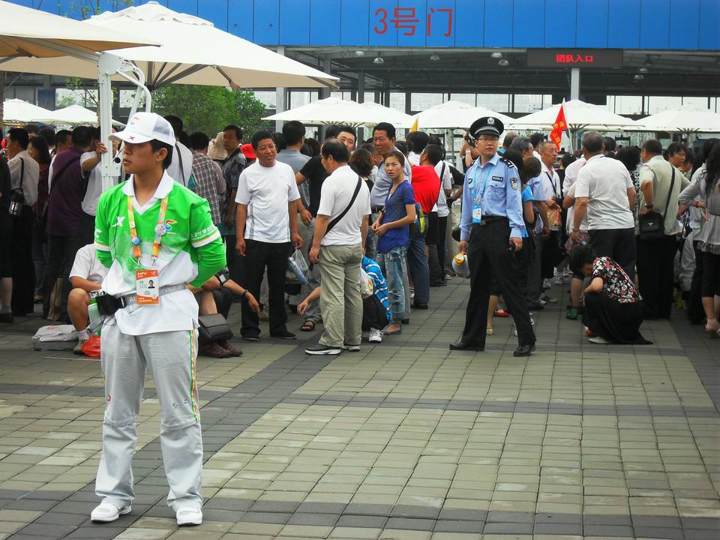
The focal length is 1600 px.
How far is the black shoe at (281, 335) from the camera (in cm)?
1304.9
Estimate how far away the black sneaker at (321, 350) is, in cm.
1221.6
